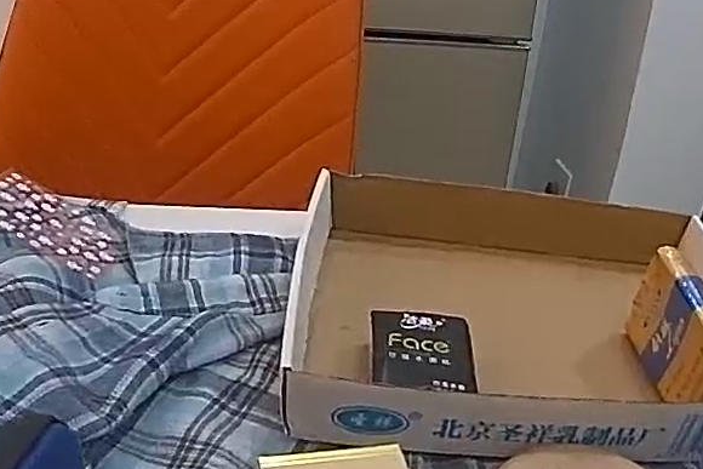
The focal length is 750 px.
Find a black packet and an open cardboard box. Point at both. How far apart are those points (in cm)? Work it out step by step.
Black packet: pixel (423, 352), depth ≈ 33.7 cm
Open cardboard box: pixel (536, 418), depth ≈ 29.8 cm
Offset in the image plane ≈ 5.1 cm
Depth offset = 33.7 − 29.8 = 3.9 cm
Total distance = √(offset in the image plane² + depth offset²) = √(5.1² + 3.9²) = 6.4 cm
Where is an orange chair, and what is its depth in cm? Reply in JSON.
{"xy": [178, 55], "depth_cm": 64.5}
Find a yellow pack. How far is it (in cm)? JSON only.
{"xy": [687, 339], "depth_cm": 34.1}
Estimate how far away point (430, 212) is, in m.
0.46
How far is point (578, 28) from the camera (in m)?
1.54
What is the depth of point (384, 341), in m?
0.34
